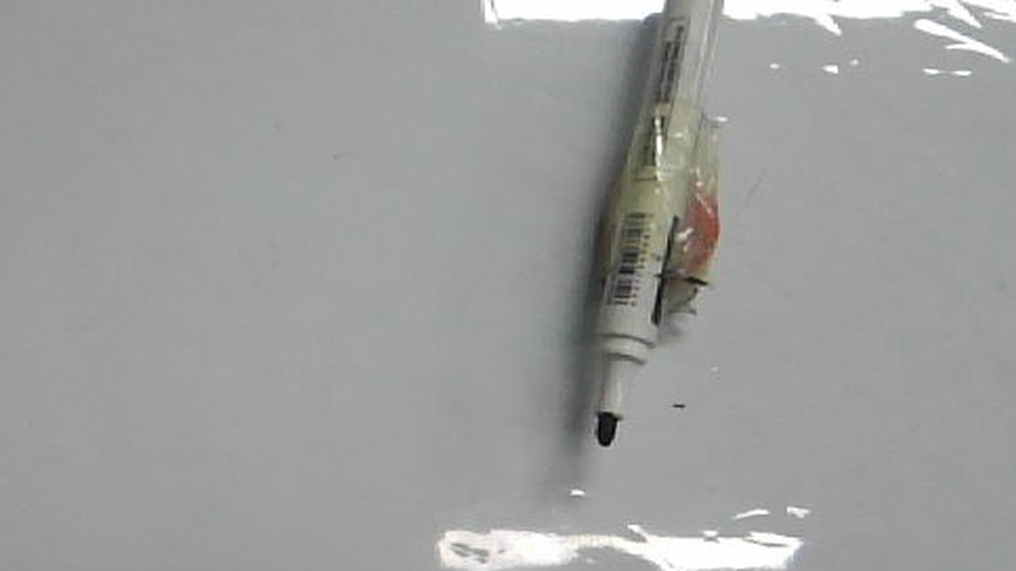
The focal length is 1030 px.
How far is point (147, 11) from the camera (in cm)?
28.1
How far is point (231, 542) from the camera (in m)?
0.26
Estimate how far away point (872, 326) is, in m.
0.28
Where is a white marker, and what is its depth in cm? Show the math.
Position in the image: (655, 185)
Endpoints: (619, 184), (688, 200)
Size in pixels = √((688 - 619)² + (200 - 184)²) = 71 px
True size ≈ 1.7 cm
Depth = focal length × true size / size in pixels = 1030 × 1.7 / 71 = 24.7 cm
